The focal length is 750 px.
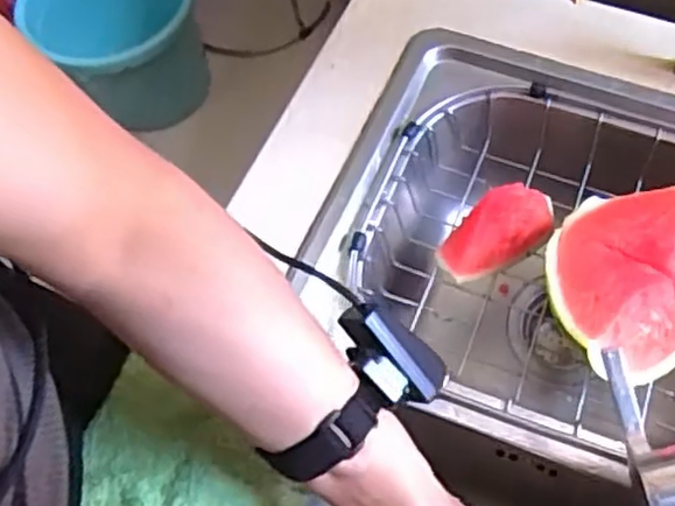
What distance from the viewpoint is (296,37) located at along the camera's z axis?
5.897 feet

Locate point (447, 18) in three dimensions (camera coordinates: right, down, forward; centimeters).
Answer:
(10.3, -22.3, 68.9)

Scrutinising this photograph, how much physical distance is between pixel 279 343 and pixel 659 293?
275 mm

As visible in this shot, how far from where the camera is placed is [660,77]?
0.632 meters

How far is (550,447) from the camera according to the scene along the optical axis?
1.715 ft

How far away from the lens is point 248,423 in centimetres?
43.3

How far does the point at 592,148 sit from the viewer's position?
0.646 meters

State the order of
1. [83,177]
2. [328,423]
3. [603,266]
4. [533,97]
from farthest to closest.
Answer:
[533,97], [603,266], [328,423], [83,177]

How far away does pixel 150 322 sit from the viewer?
39.7 centimetres

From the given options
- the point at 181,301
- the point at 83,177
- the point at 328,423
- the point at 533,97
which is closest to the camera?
the point at 83,177

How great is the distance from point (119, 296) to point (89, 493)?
0.694 ft

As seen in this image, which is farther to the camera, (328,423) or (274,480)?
(274,480)

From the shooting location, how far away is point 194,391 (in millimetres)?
426

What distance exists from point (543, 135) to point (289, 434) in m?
0.371

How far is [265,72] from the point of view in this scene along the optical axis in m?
1.874

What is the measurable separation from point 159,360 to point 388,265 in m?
0.270

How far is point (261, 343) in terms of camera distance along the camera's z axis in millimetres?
408

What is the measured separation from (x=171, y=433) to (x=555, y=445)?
0.261m

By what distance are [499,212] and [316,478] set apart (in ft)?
0.825

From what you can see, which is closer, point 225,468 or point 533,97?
point 225,468

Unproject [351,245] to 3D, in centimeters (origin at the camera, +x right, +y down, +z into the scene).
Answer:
(1.3, -0.7, 60.1)

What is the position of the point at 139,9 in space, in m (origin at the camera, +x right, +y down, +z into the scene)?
(-0.436, -0.549, 1.738)
